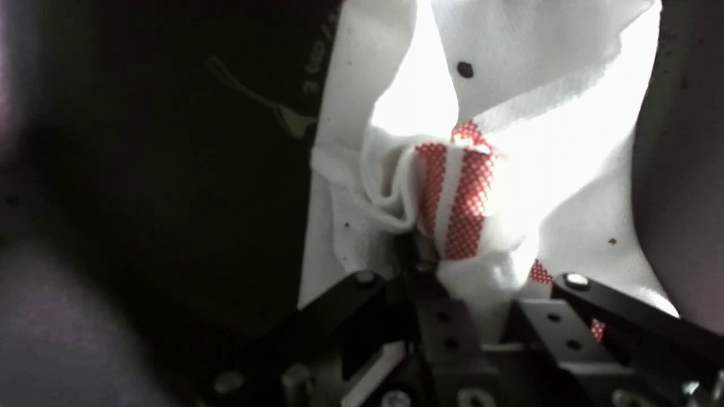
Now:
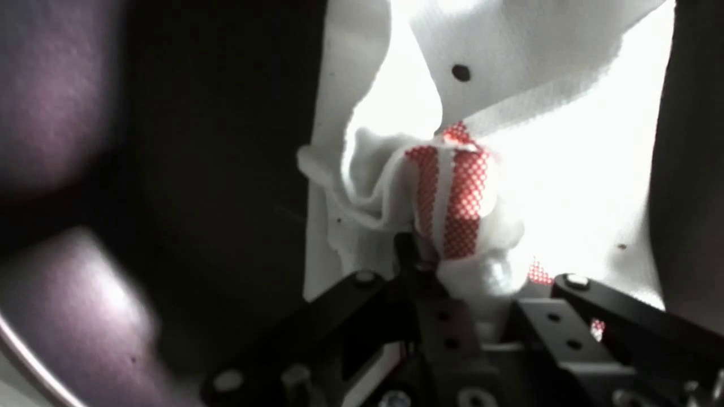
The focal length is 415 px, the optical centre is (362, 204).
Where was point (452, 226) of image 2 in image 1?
moved
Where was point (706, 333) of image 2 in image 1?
on the gripper
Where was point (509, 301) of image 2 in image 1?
on the gripper
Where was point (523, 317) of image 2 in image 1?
on the gripper
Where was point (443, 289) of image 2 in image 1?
on the gripper
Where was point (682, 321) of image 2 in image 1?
on the gripper
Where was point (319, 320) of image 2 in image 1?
on the gripper
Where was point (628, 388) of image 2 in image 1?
on the gripper
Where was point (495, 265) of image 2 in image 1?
moved
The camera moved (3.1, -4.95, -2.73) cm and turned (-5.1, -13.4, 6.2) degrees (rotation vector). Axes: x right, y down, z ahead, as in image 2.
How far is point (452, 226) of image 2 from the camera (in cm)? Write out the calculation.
In image 1: it moved, so can't triangulate
Estimated depth: about 12.4 cm
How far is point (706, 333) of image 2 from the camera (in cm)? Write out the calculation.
In image 1: it moves with the camera, so can't triangulate
Estimated depth: about 10.2 cm
